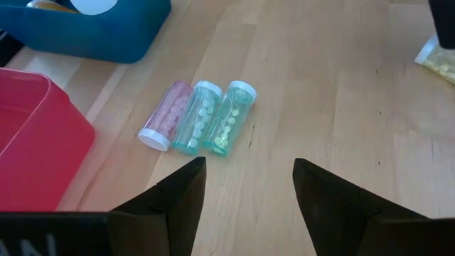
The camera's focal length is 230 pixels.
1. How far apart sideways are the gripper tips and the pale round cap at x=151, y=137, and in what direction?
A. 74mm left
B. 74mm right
A
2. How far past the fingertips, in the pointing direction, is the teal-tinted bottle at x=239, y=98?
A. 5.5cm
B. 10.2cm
B
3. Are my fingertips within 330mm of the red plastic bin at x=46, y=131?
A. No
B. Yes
B
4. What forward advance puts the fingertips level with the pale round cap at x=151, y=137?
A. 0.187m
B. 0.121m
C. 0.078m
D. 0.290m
C
